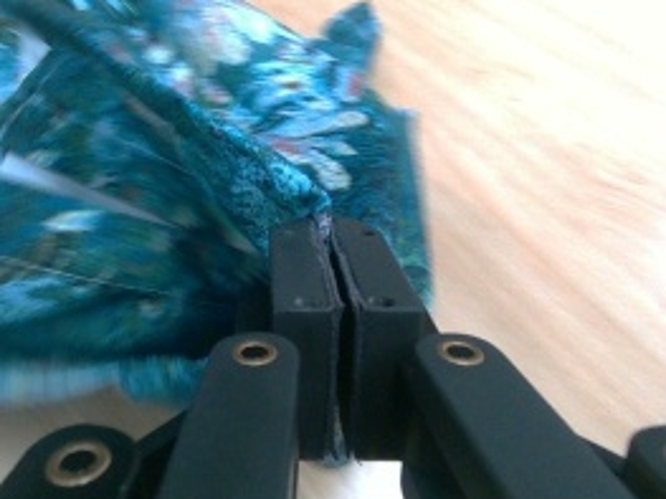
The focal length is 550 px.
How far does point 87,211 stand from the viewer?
0.558ft

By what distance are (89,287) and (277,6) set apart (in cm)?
24.3

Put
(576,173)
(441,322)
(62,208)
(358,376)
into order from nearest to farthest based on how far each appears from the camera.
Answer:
(358,376) < (62,208) < (441,322) < (576,173)

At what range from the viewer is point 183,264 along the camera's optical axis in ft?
0.566

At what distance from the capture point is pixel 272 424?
59mm

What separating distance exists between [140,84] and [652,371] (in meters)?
0.212

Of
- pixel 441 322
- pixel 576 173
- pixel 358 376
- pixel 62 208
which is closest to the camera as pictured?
pixel 358 376

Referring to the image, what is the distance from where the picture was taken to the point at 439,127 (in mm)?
288

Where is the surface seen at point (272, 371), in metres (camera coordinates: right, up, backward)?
(-0.008, -0.015, -0.068)

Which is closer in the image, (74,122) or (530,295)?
(74,122)

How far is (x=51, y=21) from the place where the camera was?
0.180 meters

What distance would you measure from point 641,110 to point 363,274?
10.90 inches

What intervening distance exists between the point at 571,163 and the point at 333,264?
0.217m

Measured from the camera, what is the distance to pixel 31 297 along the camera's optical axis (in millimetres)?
163

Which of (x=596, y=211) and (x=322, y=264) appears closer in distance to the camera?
(x=322, y=264)

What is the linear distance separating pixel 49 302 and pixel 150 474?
0.412 feet

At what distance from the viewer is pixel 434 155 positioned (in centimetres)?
27.6

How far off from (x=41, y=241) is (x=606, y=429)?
204mm

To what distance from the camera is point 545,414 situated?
6.3 centimetres

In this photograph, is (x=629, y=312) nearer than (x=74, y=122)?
No

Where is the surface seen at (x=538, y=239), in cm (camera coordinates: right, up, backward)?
(8.9, 0.5, -25.3)

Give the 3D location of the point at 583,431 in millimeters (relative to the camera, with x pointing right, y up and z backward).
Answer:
(88, -64, -207)

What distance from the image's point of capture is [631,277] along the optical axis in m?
0.245
